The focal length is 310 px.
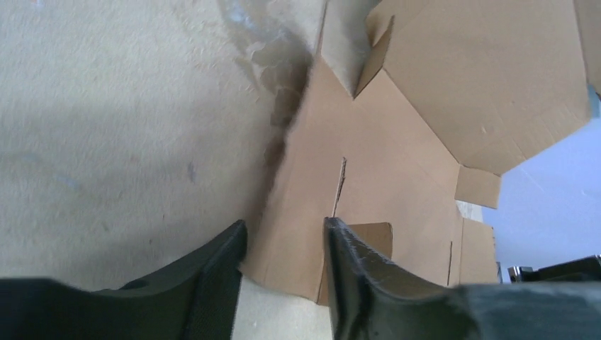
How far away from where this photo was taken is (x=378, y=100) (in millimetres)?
324

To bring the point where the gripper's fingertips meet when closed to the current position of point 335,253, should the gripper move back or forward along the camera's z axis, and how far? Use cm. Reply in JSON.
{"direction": "back", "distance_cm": 2.4}

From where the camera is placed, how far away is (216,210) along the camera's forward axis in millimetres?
169

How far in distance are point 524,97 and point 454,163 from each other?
12.3cm

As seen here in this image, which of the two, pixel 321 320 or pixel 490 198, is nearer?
pixel 321 320

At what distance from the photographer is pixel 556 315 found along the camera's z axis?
3.3cm

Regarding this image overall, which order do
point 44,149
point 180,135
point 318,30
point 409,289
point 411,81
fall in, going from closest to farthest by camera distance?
1. point 409,289
2. point 44,149
3. point 180,135
4. point 318,30
5. point 411,81

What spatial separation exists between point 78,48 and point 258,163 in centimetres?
10.6

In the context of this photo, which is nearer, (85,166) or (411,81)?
(85,166)

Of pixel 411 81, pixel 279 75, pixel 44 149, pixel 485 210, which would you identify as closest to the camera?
pixel 44 149

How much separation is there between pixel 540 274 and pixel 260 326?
213 mm

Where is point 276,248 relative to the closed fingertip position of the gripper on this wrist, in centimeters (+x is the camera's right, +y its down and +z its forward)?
(-1.1, 2.4, 4.5)

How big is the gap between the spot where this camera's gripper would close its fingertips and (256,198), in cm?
4.9

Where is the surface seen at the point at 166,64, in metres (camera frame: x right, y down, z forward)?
(-0.071, -0.056, 0.155)

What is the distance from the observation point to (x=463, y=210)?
20.14 inches

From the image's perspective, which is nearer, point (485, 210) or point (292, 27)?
point (292, 27)

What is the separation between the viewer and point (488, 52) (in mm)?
332

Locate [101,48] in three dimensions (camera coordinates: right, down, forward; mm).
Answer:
(-90, -55, 133)

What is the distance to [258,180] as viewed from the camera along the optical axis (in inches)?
7.63

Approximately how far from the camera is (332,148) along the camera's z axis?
248mm

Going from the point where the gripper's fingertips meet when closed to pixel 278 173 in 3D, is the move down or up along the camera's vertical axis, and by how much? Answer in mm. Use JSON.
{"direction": "up", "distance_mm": 23}

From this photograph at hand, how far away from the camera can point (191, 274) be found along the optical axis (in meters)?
0.082

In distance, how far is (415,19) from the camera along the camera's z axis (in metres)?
0.293

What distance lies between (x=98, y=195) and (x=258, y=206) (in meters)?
0.088

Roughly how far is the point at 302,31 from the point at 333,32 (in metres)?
0.048

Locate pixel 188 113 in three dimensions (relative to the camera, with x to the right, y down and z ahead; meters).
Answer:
(-0.062, -0.031, 0.162)

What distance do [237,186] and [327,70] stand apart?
138 millimetres
